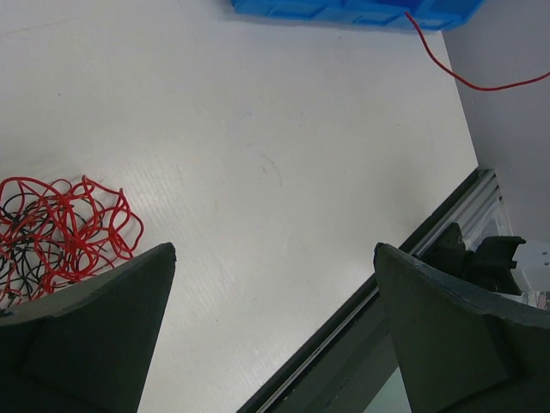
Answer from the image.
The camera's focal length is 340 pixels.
Q1. how far away is the point at <35, 83> from the camera in this shot
A1. Around 28.9 centimetres.

Q2. What's the distance to the point at <271, 131> from the camera position?
A2. Around 42.7 centimetres.

Q3. Taking 40 centimetres as the threshold, is the point at <485, 175> beyond it from the camera? (yes/no)
A3. Yes.

Q4. I need the actual distance from the point at <485, 175> to the point at <253, 72>, not the on-screen one.
A4. Around 61.6 centimetres.

Q5. The point at <64, 108> is how far from the camera?
A5. Around 30.1 centimetres.

